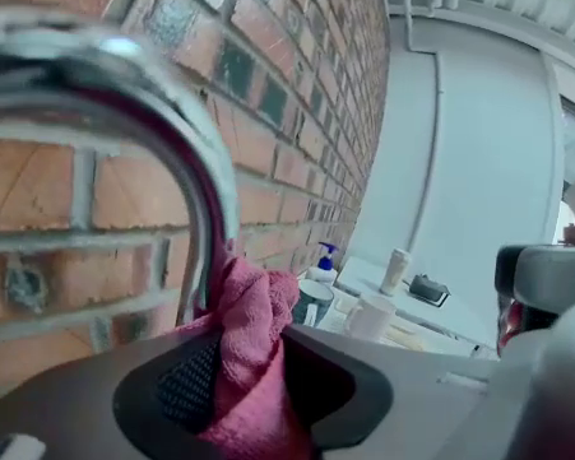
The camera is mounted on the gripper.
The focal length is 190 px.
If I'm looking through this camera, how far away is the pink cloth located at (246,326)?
7.9 cm
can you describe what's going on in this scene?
a gripper is holding a pink cloth up against a curved, shiny metal faucet. there's a brick wall on the left and a pale wall further back. a mug, a bottle with a blue pump and a few other items sit on a light surface behind it.
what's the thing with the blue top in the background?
a pump bottle
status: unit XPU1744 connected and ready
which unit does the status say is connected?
the connected unit is XPU1744.
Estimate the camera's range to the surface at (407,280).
105.6 cm
